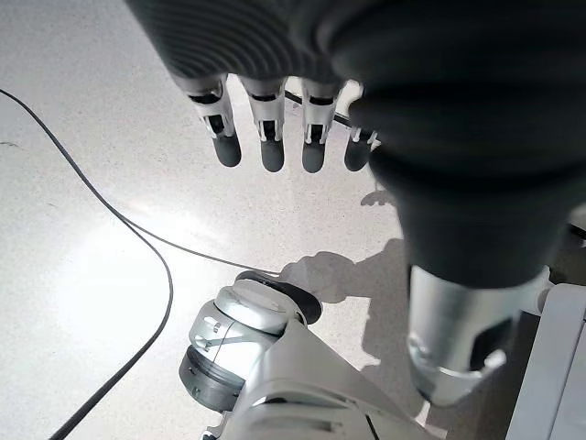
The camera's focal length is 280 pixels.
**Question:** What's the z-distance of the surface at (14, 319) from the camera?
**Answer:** The surface at (14, 319) sits about 57.4 cm away.

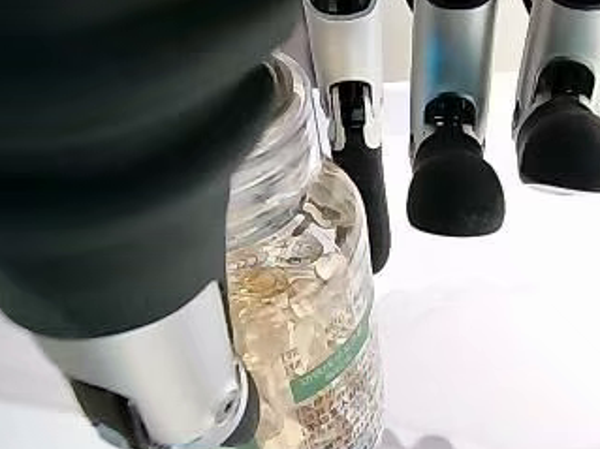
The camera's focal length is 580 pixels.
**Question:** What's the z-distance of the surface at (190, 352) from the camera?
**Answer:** The surface at (190, 352) sits about 7.4 cm away.

